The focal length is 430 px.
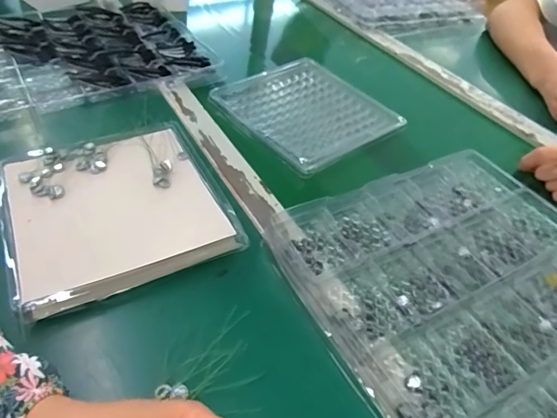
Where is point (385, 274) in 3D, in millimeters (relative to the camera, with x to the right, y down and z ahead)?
(97, 59, 420)

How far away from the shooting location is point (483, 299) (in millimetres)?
417

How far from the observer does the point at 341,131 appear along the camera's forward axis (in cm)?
61.6

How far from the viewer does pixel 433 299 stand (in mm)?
412

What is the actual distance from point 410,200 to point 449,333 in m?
0.165

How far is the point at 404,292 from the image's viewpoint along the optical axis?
41.1cm

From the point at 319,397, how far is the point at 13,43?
27.50 inches

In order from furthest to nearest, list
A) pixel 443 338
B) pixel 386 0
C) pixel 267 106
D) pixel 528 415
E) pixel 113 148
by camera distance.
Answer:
pixel 386 0
pixel 267 106
pixel 113 148
pixel 443 338
pixel 528 415

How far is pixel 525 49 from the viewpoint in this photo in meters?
0.802

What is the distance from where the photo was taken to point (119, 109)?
1.872ft

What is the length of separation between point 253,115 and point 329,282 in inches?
11.91

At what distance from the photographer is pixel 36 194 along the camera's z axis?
41.5cm

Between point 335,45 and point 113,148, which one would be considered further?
point 335,45

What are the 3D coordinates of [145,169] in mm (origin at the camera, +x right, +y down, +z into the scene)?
(-146, -43, 458)

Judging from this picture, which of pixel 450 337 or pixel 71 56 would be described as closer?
pixel 450 337

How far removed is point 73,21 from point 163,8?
0.635 feet

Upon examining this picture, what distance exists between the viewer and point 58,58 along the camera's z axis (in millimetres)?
639

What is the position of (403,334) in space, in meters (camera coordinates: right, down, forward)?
(0.101, 0.102, 0.377)

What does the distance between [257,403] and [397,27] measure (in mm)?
825

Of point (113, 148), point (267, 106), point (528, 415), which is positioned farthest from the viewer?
point (267, 106)

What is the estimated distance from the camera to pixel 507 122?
0.693 meters

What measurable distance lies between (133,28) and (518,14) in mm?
715

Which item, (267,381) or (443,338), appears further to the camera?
(443,338)
